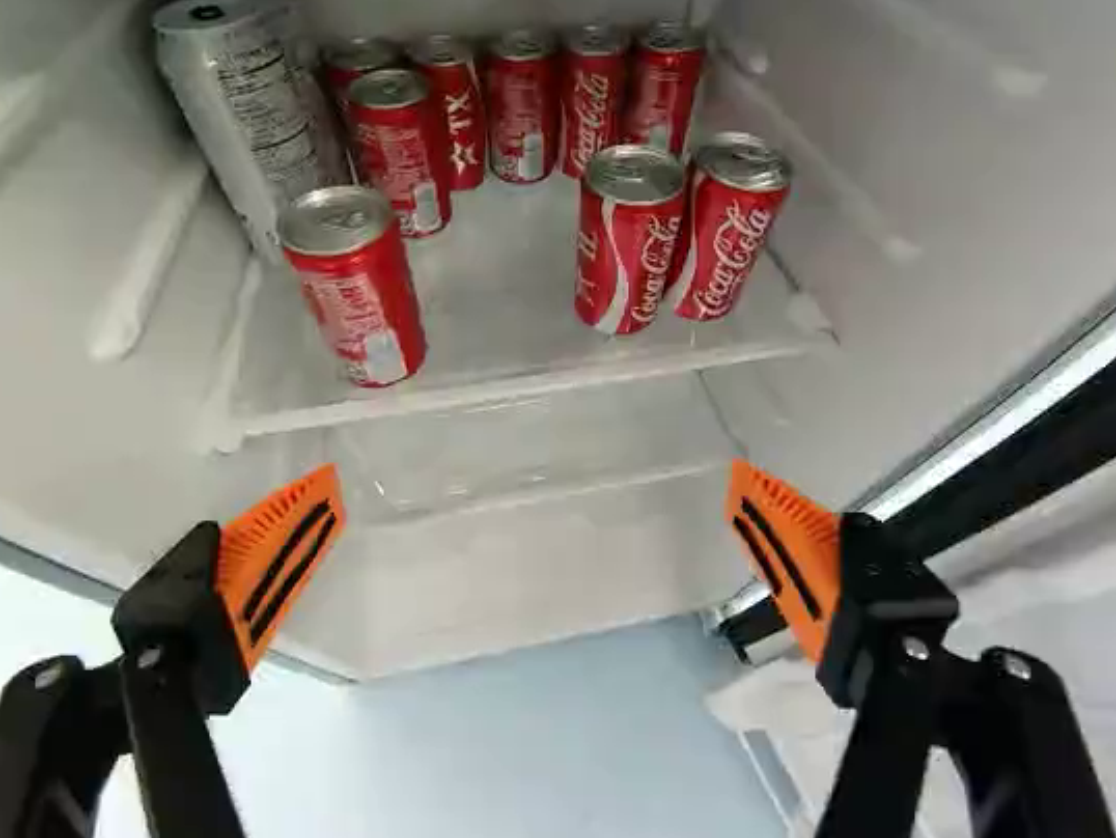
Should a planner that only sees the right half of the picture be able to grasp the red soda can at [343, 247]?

no

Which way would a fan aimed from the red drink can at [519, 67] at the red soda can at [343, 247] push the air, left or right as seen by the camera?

left

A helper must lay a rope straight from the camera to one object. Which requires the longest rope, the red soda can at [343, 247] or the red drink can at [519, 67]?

the red drink can

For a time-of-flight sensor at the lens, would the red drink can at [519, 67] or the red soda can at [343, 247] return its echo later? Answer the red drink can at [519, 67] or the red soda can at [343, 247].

the red drink can

